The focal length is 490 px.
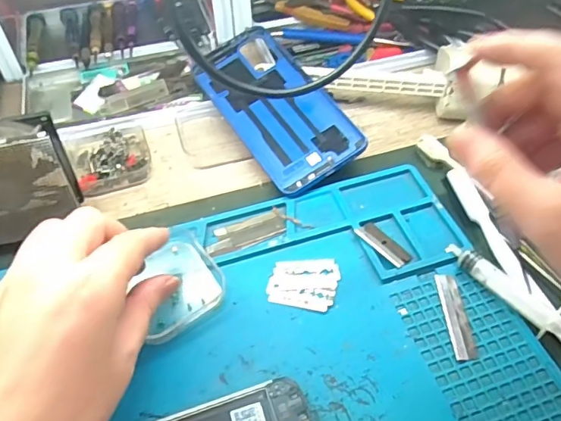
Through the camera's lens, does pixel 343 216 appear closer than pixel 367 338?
No

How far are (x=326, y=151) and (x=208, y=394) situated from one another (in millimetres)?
193

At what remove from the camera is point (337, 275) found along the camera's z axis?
1.059 feet

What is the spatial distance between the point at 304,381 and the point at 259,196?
0.465ft

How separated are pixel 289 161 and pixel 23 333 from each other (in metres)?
0.225

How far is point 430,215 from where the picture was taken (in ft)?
1.164

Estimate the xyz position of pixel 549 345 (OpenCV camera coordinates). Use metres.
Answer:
(0.159, 0.080, 0.292)

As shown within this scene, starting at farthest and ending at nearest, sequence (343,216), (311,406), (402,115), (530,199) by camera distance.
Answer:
(402,115) > (343,216) > (311,406) > (530,199)

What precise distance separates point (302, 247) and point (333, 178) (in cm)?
6.6

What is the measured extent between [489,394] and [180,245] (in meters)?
0.207

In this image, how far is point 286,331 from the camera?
0.985 ft

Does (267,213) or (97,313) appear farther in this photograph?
(267,213)

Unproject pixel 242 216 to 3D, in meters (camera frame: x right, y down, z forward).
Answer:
(-0.028, 0.004, 0.356)

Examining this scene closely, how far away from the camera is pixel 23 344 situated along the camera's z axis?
0.663ft

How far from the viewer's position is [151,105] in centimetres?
43.9

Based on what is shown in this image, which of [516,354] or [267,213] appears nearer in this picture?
[516,354]

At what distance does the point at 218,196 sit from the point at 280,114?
0.084 metres

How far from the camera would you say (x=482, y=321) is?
0.996 feet

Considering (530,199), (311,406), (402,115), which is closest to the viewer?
(530,199)

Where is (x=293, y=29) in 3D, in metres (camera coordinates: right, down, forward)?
(0.012, -0.179, 0.490)

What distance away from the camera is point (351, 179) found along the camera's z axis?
37.6cm

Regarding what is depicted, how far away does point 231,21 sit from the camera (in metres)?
0.477

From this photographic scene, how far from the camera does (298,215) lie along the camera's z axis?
352mm
